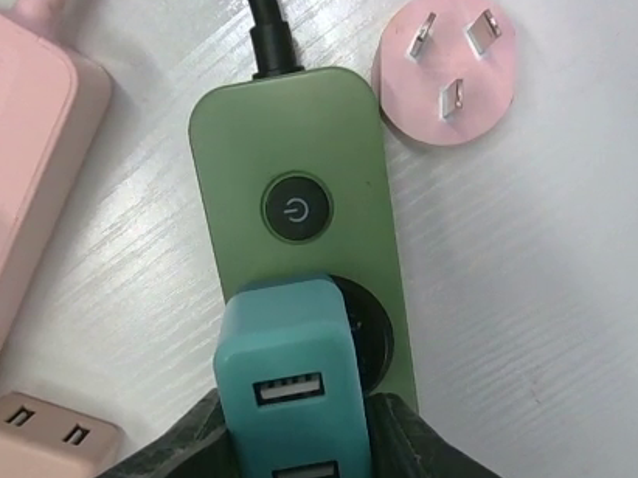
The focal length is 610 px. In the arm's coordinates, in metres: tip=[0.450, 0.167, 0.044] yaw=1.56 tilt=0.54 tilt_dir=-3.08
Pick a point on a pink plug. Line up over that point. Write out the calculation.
Pink plug: pixel (446, 62)
Spot straight below the gripper: (305, 398)
Gap right in the image ~ 0.032 m
Gap up in the image ~ 0.078 m
Image right, in the arm's axes = (cos(yaw), sin(yaw)) = (cos(1.56), sin(1.56)) = (0.011, 1.000)
Image up, in the arm's axes = (-sin(yaw), cos(yaw)) = (-1.000, 0.011)
Move = gap right * image right + gap up * image up = 0.032 * (0.011, 1.000) + 0.078 * (-1.000, 0.011) = (-0.078, 0.033) m
New position = tip + move = (0.450, 0.167) + (-0.078, 0.033) = (0.372, 0.200) m
Distance to move = sqrt((-0.078)**2 + 0.033**2) = 0.085 m
Lined up to begin with (within 0.02 m)? 0.085 >= 0.02, so no
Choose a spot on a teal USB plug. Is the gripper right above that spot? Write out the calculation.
Teal USB plug: pixel (286, 359)
Spot straight below the gripper: (305, 398)
Gap right in the image ~ -0.001 m
Gap up in the image ~ 0.025 m
Image right, in the arm's axes = (cos(yaw), sin(yaw)) = (cos(1.56), sin(1.56)) = (0.011, 1.000)
Image up, in the arm's axes = (-sin(yaw), cos(yaw)) = (-1.000, 0.011)
Move = gap right * image right + gap up * image up = -0.001 * (0.011, 1.000) + 0.025 * (-1.000, 0.011) = (-0.025, -0.001) m
New position = tip + move = (0.450, 0.167) + (-0.025, -0.001) = (0.425, 0.166) m
Distance to move = sqrt((-0.025)**2 + (-0.001)**2) = 0.025 m
Lined up (within 0.02 m)? 0.025 >= 0.02, so no
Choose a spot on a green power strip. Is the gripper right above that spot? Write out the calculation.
Green power strip: pixel (286, 148)
Spot straight below the gripper: (305, 398)
Gap right in the image ~ -0.005 m
Gap up in the image ~ 0.059 m
Image right, in the arm's axes = (cos(yaw), sin(yaw)) = (cos(1.56), sin(1.56)) = (0.011, 1.000)
Image up, in the arm's axes = (-sin(yaw), cos(yaw)) = (-1.000, 0.011)
Move = gap right * image right + gap up * image up = -0.005 * (0.011, 1.000) + 0.059 * (-1.000, 0.011) = (-0.059, -0.004) m
New position = tip + move = (0.450, 0.167) + (-0.059, -0.004) = (0.391, 0.163) m
Distance to move = sqrt((-0.059)**2 + (-0.004)**2) = 0.059 m
Lined up (within 0.02 m)? 0.059 >= 0.02, so no
